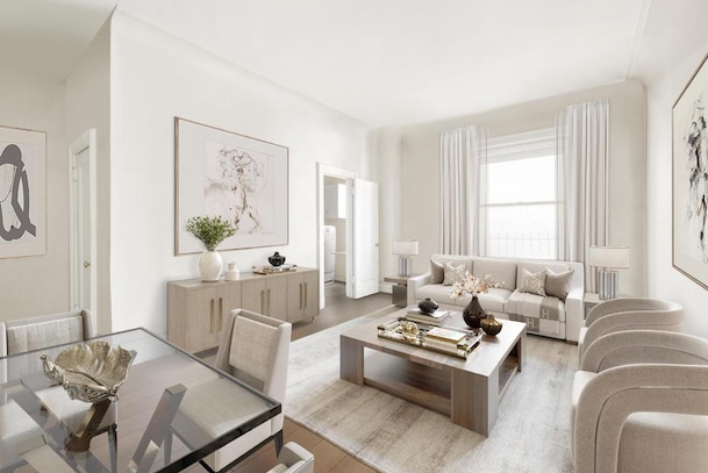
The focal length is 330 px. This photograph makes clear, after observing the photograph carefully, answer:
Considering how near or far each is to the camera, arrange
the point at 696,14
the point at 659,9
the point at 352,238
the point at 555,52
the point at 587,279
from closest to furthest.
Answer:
the point at 696,14, the point at 659,9, the point at 555,52, the point at 587,279, the point at 352,238

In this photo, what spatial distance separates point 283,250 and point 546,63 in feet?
12.4

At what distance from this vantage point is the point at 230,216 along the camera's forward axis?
3.76 metres

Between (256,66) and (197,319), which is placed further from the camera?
(256,66)

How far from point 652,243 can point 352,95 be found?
3980 millimetres

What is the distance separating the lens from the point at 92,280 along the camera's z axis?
2.98m

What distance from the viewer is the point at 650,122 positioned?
3.69 m

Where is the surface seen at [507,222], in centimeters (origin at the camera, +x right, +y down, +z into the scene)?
(231, -21, 497)

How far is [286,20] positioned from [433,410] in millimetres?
3307

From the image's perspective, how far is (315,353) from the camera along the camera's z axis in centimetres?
317

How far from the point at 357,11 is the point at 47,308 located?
15.0ft

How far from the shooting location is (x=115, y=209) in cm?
284

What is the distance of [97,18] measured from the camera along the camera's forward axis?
2.77 m

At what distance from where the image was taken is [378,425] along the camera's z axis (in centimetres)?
204

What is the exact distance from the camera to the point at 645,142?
397 centimetres

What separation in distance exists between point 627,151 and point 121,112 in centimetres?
556

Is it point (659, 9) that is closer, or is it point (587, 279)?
point (659, 9)

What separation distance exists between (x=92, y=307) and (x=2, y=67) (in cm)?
276

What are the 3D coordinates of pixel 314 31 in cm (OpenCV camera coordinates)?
(-37, -189, 302)

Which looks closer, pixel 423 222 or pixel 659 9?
pixel 659 9

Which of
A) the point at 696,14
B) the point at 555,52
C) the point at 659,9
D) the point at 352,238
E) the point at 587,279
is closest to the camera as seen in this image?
the point at 696,14

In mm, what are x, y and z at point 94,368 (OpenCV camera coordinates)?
(-1019, 520, 1300)

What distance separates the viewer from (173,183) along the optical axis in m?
3.27
